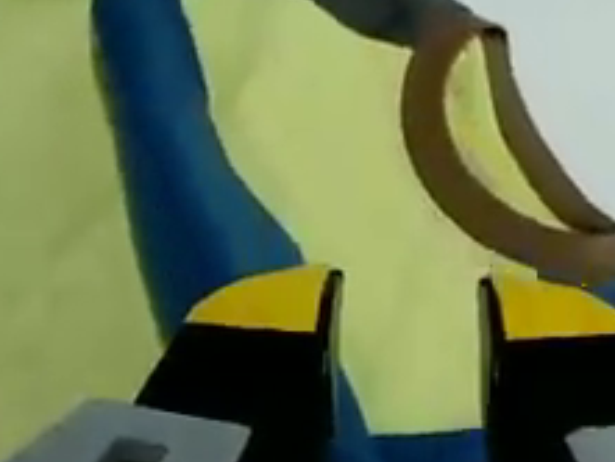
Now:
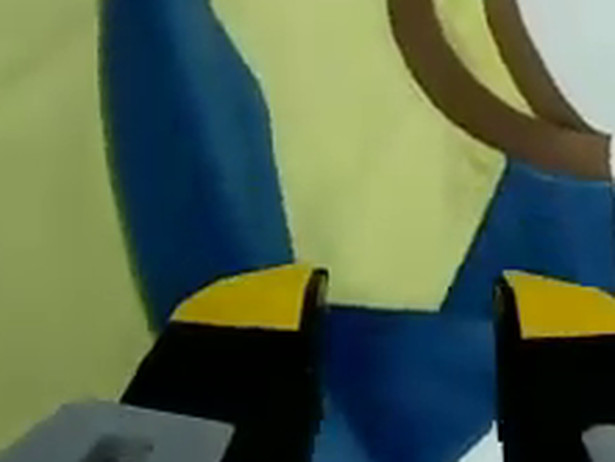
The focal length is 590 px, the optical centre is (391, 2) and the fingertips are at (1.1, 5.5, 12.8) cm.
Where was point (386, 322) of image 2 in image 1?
[445, 444]
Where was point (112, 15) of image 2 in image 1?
[135, 188]
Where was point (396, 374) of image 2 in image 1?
out of view
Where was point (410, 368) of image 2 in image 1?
out of view
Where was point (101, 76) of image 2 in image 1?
[135, 251]
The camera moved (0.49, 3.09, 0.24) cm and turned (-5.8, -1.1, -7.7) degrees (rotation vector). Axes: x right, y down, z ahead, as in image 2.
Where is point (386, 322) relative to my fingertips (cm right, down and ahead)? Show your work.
Same point in image 1: (445, 444)
Lens distortion: too large to triangulate
Depth ≈ 16.7 cm
Right of the camera ≈ -0.2 cm
Down from the camera ≈ 10.1 cm
Offset = (right, down, depth) − fingertips = (-0.2, 10.1, 16.7) − (1.1, 5.5, 12.8) = (-1.3, 4.6, 3.9) cm
Between the fingers? no
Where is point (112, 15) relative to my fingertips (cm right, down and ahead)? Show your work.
Same point in image 1: (135, 188)
Lens distortion: too large to triangulate
Depth ≈ 19.2 cm
Right of the camera ≈ -9.9 cm
Down from the camera ≈ 0.5 cm
Offset = (right, down, depth) − fingertips = (-9.9, 0.5, 19.2) − (1.1, 5.5, 12.8) = (-11.0, -5.0, 6.4) cm
Between the fingers? no
